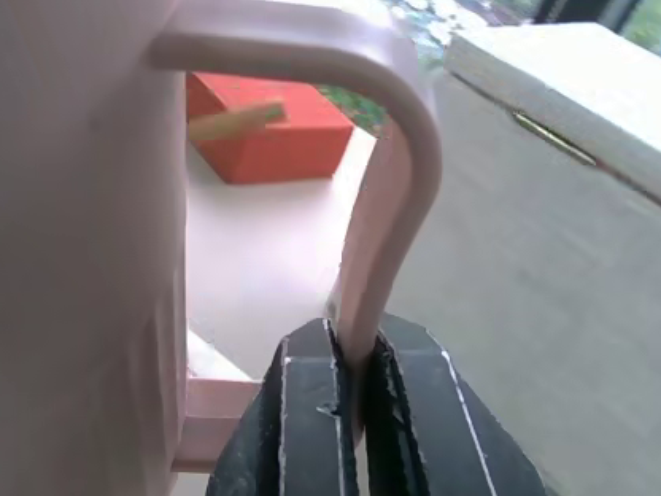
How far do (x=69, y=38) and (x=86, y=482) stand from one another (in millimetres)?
63

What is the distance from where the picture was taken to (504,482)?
0.208 ft

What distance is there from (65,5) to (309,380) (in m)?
0.047

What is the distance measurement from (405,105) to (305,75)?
1.1 centimetres

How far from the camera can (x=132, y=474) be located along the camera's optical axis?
95 millimetres

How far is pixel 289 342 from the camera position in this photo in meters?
0.083

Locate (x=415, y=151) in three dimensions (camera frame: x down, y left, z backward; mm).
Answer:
(-10, -9, -68)

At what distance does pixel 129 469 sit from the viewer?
9.4 centimetres

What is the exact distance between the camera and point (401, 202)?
0.234ft

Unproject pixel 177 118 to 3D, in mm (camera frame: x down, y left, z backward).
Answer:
(-15, 18, -73)

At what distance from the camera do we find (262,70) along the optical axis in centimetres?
6.5

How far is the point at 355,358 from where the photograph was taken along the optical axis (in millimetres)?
85

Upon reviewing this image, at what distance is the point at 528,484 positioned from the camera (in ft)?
0.210

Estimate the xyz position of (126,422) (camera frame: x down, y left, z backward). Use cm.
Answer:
(2.5, 2.9, -8.7)

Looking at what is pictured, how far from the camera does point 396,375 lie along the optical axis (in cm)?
7.6
